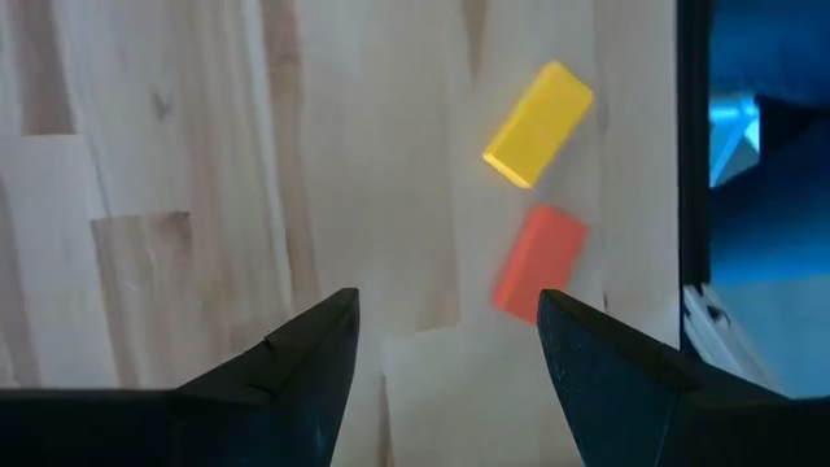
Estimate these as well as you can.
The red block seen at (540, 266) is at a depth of nine inches.
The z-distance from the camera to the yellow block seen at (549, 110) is eight inches.
